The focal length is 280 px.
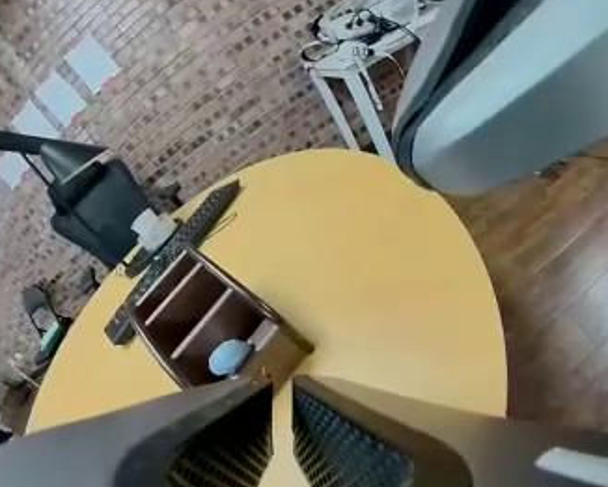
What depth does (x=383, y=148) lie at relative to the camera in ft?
4.503

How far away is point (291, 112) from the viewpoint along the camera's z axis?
1.698m

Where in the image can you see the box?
(207, 314)

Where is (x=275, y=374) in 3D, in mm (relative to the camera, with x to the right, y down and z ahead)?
(-27, 126, 256)

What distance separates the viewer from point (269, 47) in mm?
1442

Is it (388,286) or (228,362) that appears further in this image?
(388,286)

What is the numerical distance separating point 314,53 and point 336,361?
1.482 meters

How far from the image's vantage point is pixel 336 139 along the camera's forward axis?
1877 millimetres

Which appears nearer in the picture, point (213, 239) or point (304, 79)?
point (213, 239)

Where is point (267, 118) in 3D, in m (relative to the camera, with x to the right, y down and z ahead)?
(-0.221, -0.791, 1.674)

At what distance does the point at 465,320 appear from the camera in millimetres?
224

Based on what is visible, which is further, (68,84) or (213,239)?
(68,84)

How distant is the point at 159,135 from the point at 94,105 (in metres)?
0.444

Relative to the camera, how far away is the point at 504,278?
100.4 centimetres

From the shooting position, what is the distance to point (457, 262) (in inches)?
10.37

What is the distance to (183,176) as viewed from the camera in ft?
5.625

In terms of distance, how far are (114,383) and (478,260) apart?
0.572 m

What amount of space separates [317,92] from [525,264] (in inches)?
58.12
